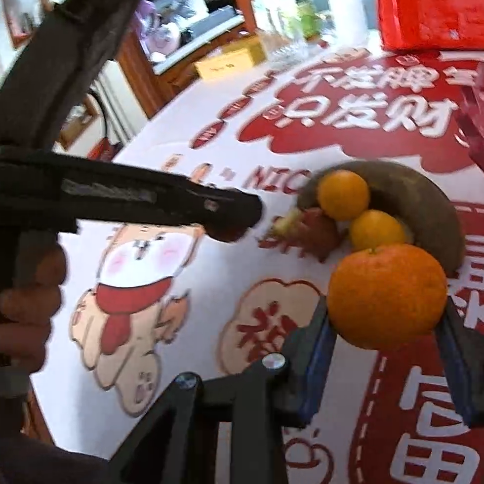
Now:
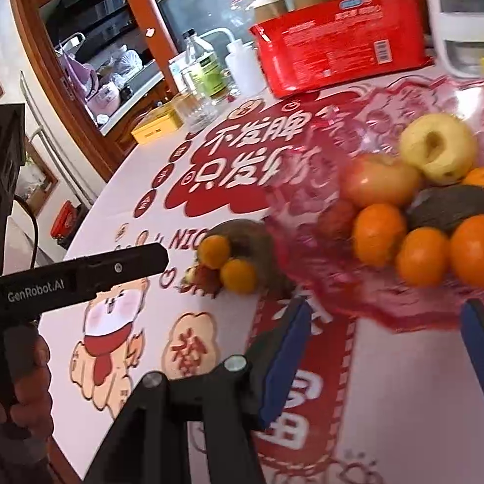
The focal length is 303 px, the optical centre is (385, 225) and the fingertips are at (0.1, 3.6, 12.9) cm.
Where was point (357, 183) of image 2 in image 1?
out of view
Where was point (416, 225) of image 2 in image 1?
out of view
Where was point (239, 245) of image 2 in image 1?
[381, 194]
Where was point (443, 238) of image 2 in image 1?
out of view
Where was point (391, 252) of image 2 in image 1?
out of view
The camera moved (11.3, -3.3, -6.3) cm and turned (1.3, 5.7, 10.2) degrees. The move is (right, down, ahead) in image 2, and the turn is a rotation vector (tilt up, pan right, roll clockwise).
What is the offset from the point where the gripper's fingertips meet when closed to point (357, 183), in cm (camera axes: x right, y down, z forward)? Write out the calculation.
Match in image 1: out of view, so can't triangulate
Depth ~ 23.6 cm
Right of the camera = (x - centre x) * depth / focal length = (357 - 385) * 23.6 / 303 = -2.2 cm
Down from the camera = (y - centre y) * depth / focal length = (183 - 225) * 23.6 / 303 = -3.3 cm
Offset = (right, down, depth) - fingertips = (-2.2, -3.3, 23.6) - (0.1, 3.6, 12.9) = (-2.3, -6.9, 10.7) cm
Between the fingers? no
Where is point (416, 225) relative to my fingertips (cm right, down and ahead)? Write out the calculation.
Match in image 1: out of view, so can't triangulate
Depth ~ 21.4 cm
Right of the camera = (x - centre x) * depth / focal length = (416 - 385) * 21.4 / 303 = 2.2 cm
Down from the camera = (y - centre y) * depth / focal length = (225 - 225) * 21.4 / 303 = 0.0 cm
Offset = (right, down, depth) - fingertips = (2.2, 0.0, 21.4) - (0.1, 3.6, 12.9) = (2.1, -3.6, 8.5) cm
Between the fingers? no
